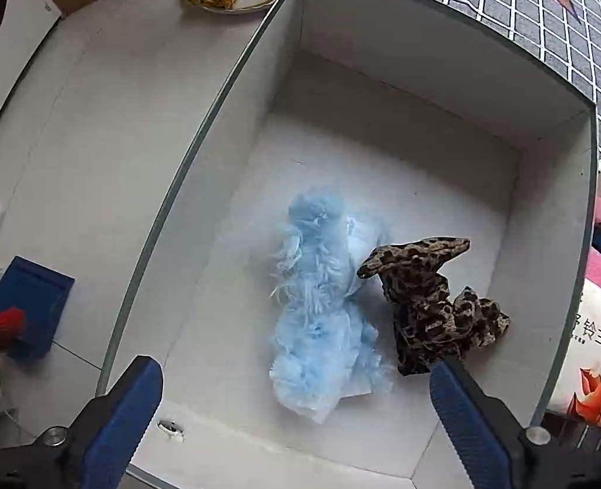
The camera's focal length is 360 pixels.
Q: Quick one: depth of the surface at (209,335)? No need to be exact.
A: roughly 0.28 m
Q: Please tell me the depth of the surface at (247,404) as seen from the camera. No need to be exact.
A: roughly 0.27 m
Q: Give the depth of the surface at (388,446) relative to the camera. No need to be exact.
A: roughly 0.27 m
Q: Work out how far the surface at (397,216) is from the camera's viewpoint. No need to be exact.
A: roughly 0.29 m
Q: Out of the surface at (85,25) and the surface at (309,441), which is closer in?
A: the surface at (309,441)
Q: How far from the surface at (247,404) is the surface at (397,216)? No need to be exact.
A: roughly 0.20 m
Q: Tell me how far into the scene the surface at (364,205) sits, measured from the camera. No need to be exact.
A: roughly 0.29 m
